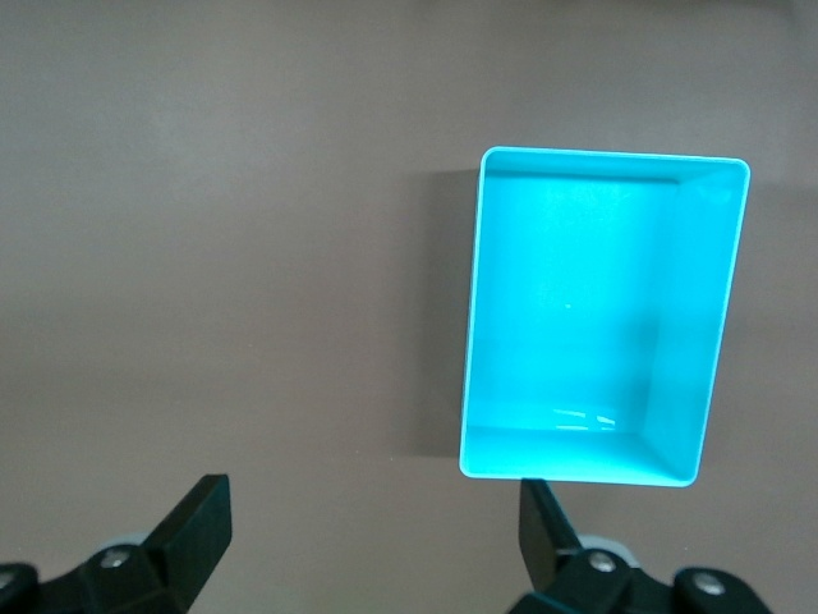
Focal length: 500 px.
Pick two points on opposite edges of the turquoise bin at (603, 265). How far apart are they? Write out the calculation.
Physical size ≈ 25.1 cm
Edges: (471, 308), (722, 326)
Apparent size = √((722 - 471)² + (326 - 308)²) = 252 px
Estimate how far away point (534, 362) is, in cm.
57.6
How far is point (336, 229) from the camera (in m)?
0.56
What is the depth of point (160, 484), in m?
0.61
